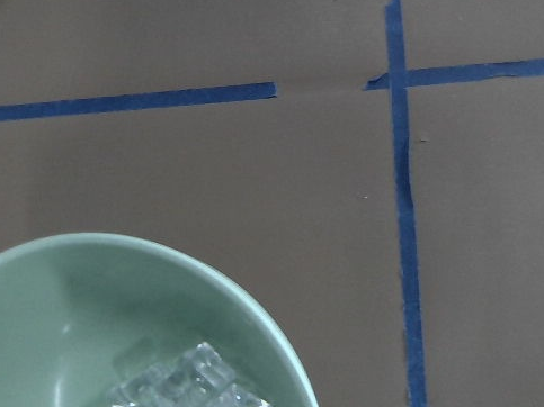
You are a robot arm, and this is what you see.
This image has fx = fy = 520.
Pixel 490,33 — depth?

approx. 11.7 inches

Give the depth of pixel 50,210 relative to the camera.

approx. 12.9 inches

Tell me the distance from the viewpoint to pixel 12,303.

approx. 7.4 inches

Is the distance from the camera to pixel 197,327 greater than the distance to pixel 378,347? (yes/no)

no

